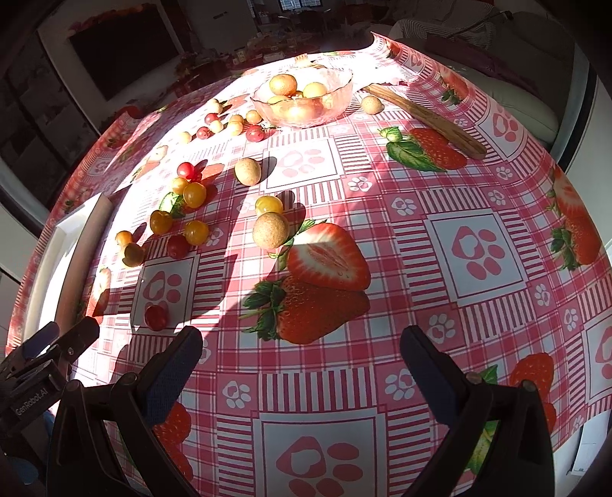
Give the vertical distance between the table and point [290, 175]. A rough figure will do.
0 inches.
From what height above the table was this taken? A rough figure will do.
5 inches.
